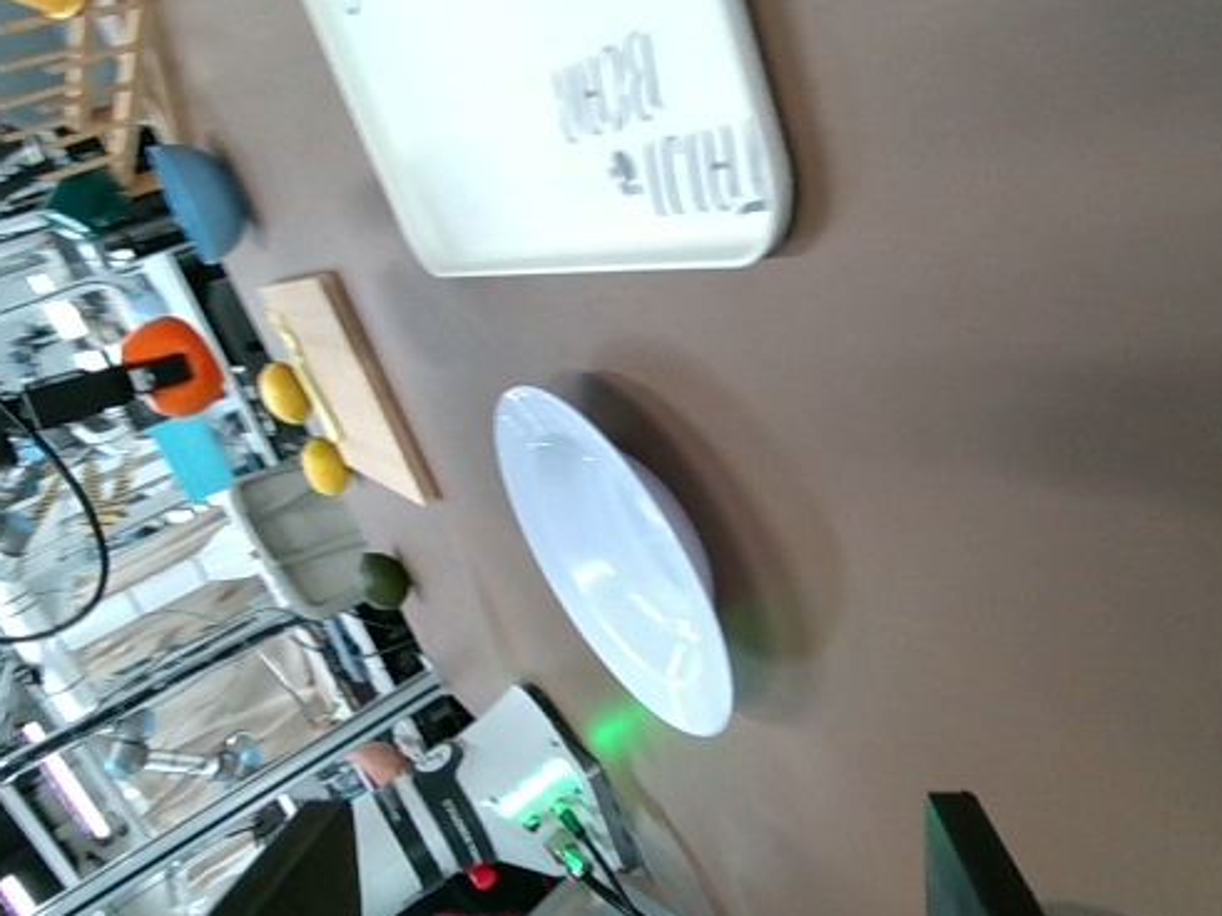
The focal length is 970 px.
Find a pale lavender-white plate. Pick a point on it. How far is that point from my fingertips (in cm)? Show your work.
Where the fingertips would meet: pixel (644, 807), depth ≈ 16.4 cm
Pale lavender-white plate: pixel (615, 566), depth ≈ 59.7 cm
Forward = object depth - fingertip depth = 59.7 - 16.4 = 43.3 cm
Right of the fingertips ≈ -4.6 cm
Down from the fingertips ≈ 0.8 cm
Total distance = sqrt(forward^2 + right^2 + down^2) = sqrt(43.3^2 + (-4.6)^2 + 0.8^2) = 43.6 cm
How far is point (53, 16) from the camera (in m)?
0.985
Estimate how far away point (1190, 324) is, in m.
0.228
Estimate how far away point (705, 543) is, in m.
0.503
